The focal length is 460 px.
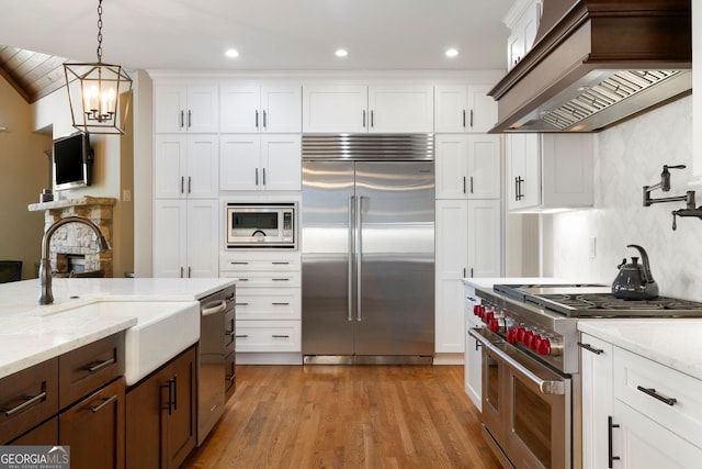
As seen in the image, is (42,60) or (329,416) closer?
(329,416)

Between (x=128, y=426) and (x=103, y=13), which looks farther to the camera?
(x=103, y=13)

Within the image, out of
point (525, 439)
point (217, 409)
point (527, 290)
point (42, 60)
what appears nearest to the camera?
point (525, 439)

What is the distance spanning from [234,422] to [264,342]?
1343 mm

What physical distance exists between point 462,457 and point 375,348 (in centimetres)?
185

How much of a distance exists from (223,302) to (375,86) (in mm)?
2597

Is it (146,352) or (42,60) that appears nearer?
(146,352)

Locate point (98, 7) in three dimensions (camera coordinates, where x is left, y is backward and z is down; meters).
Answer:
(1.73, -3.16, -1.55)

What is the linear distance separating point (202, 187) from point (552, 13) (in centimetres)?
333

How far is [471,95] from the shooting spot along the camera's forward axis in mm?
4395

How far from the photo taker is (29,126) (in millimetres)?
7395

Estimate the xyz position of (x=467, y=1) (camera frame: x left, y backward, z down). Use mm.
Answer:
(-782, -3098, -1557)

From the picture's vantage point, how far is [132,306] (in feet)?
7.84

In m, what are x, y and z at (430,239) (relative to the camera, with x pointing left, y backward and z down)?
(-0.75, -4.35, 0.05)

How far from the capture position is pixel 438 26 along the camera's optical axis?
11.5 feet

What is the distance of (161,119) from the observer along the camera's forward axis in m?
4.43

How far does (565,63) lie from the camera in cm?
177

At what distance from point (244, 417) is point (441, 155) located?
9.27 ft

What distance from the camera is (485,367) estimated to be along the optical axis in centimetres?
259

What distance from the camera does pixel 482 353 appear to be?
2697 millimetres

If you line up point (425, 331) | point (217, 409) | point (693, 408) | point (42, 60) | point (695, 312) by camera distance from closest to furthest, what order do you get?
point (693, 408)
point (695, 312)
point (217, 409)
point (425, 331)
point (42, 60)

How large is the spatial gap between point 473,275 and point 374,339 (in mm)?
1113

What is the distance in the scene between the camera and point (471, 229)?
4.37 m
